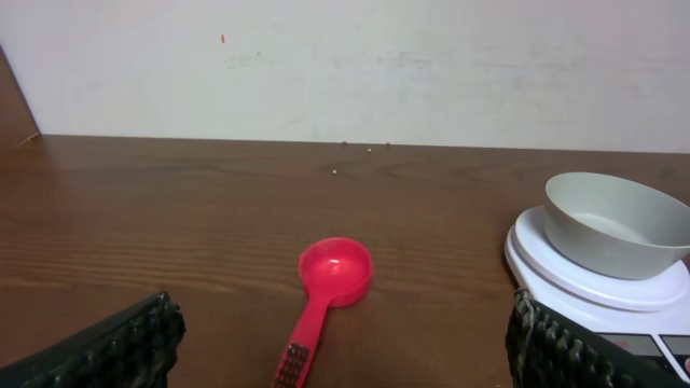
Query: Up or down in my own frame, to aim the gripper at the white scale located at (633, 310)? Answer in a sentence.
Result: The gripper should go down.
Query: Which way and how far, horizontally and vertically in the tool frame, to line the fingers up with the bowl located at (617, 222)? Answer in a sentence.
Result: You'd move 10.7 inches to the right and 4.2 inches down.
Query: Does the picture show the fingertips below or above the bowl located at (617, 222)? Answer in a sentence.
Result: In the picture, the fingertips are below the bowl located at (617, 222).
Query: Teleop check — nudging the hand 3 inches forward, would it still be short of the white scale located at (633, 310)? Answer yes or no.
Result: yes
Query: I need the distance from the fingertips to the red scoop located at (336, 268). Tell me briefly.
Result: Approximately 9.2 inches.
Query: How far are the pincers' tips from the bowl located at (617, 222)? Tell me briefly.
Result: 14.7 inches away.
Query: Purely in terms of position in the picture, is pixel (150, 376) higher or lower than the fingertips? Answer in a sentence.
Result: Pixel (150, 376) is lower in the picture.
